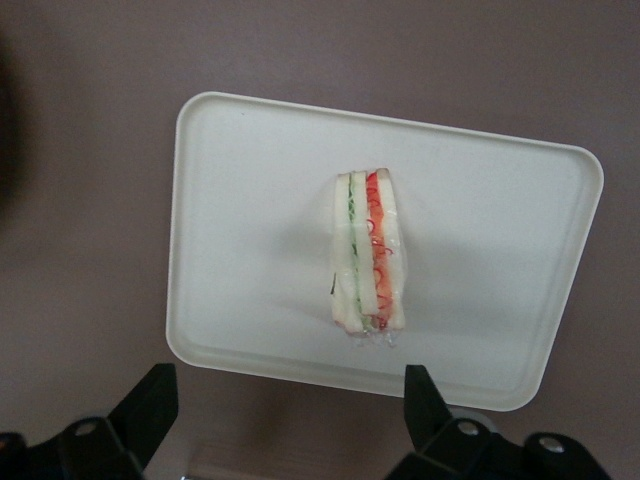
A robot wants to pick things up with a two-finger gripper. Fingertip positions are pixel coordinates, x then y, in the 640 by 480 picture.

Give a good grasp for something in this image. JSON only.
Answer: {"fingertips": [[322, 284], [415, 288]]}

